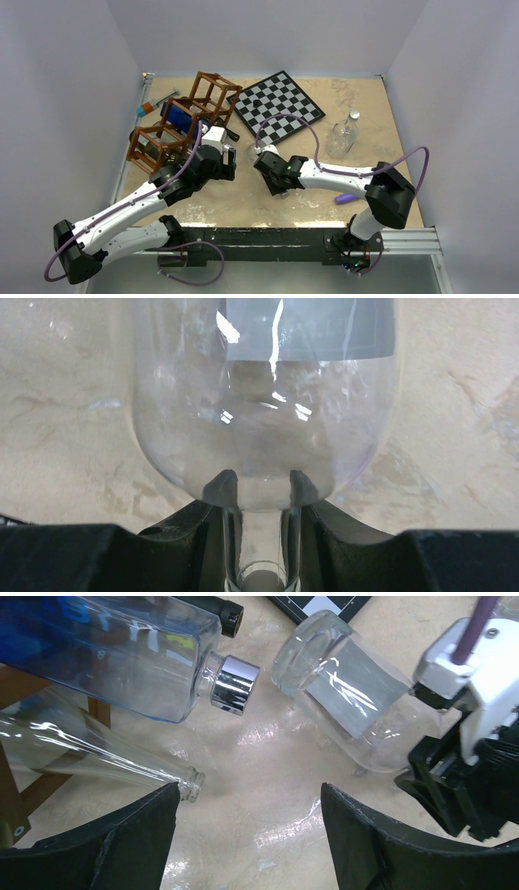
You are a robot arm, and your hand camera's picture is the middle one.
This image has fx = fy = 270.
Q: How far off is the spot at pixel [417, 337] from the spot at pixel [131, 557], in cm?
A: It's about 18.2 cm.
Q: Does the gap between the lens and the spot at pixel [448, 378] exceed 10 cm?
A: Yes
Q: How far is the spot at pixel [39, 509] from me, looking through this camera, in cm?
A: Approximately 19.6 cm.
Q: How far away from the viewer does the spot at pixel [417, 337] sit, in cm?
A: Close to 15.8 cm.
